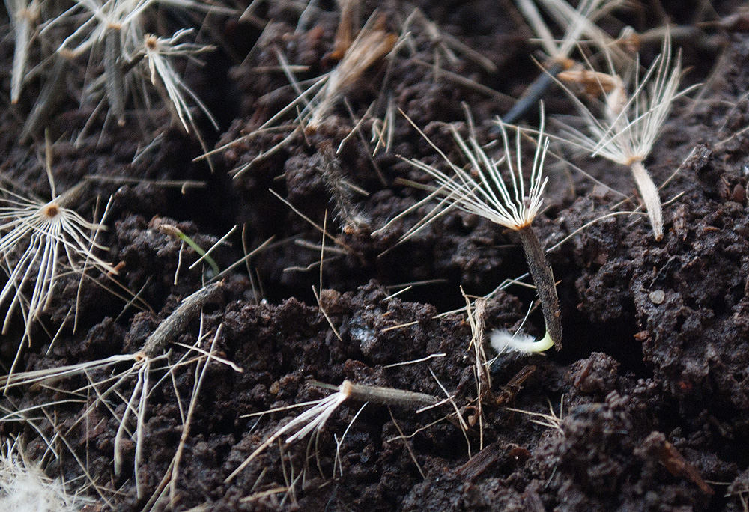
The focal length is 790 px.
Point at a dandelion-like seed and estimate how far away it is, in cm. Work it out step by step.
Pixel: (496, 206)
Edges: (409, 119), (559, 346)
Size in pixels = sqrt((559 - 409)^2 + (346 - 119)^2) = 272 px
True size: about 1.5 cm
Distance = focal length * true size / size in pixels = 790 * 1.5 / 272 = 4.4 cm
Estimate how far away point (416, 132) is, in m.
0.047
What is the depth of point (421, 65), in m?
0.049
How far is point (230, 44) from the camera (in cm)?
5.0
